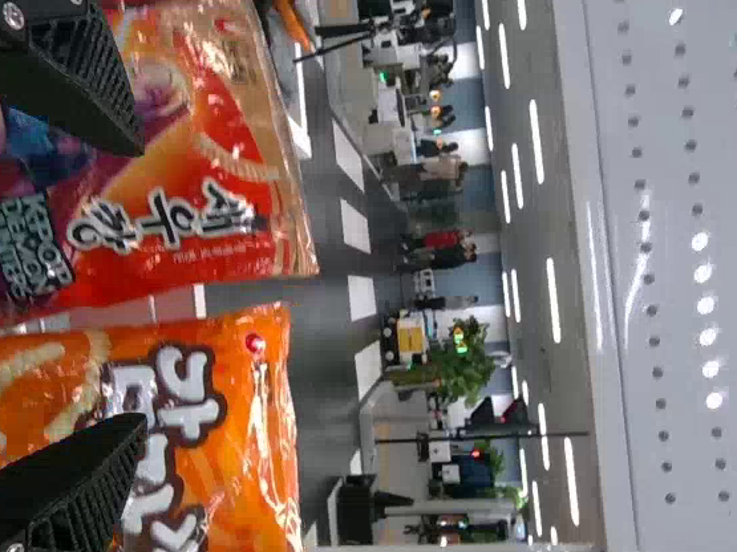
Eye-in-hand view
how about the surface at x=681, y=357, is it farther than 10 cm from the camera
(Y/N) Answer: Y
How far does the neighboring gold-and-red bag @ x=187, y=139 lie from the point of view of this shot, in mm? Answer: 267 mm
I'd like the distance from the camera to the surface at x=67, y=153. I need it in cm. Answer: 25.3 cm
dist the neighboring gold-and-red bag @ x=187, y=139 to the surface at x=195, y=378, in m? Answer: 0.123 m
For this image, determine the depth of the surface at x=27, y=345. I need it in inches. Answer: 9.3 in
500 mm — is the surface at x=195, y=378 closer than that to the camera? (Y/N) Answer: Y
